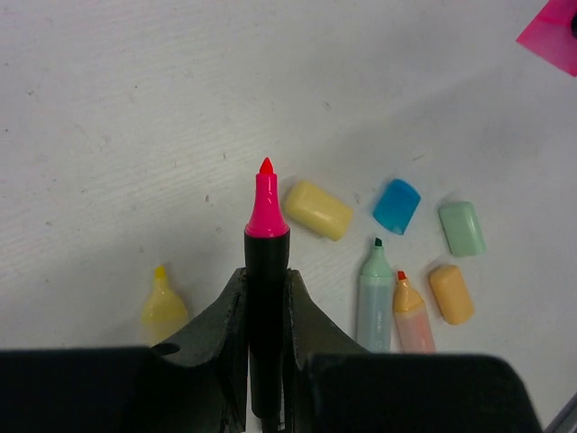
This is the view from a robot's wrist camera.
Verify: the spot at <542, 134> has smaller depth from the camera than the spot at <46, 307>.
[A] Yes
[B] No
[B]
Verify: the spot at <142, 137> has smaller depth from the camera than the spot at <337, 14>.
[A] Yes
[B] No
[A]
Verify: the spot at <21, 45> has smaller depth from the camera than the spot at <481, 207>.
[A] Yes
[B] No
[A]
